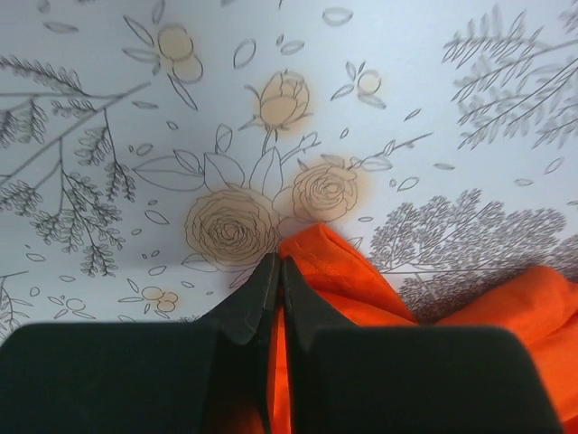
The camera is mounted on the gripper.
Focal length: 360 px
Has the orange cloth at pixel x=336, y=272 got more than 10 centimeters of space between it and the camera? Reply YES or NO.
YES
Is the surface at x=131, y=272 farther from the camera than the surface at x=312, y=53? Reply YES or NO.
YES
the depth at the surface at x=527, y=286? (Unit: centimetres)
From where the picture was taken, the surface at x=527, y=286 is about 16.2 centimeters away.
